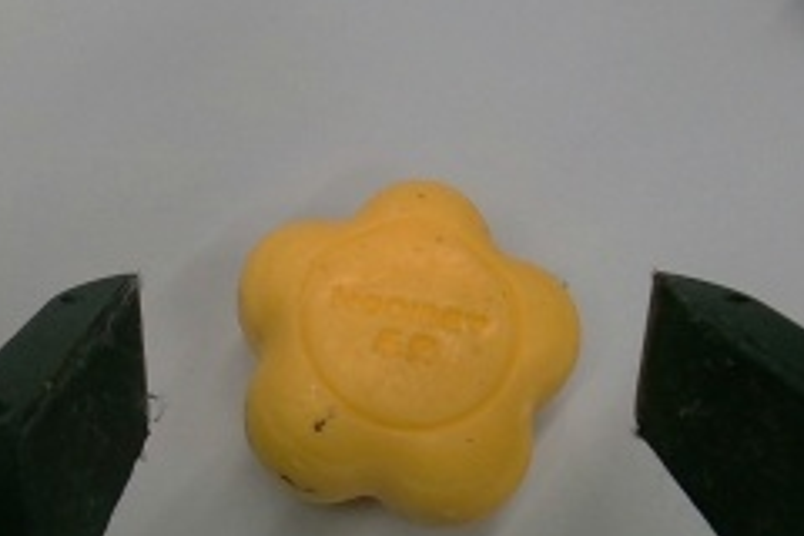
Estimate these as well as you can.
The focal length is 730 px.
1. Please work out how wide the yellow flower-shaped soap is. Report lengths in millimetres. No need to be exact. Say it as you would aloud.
Sixty millimetres.
